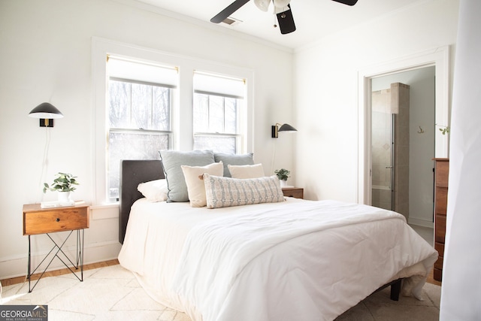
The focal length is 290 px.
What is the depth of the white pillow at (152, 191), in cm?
295.5
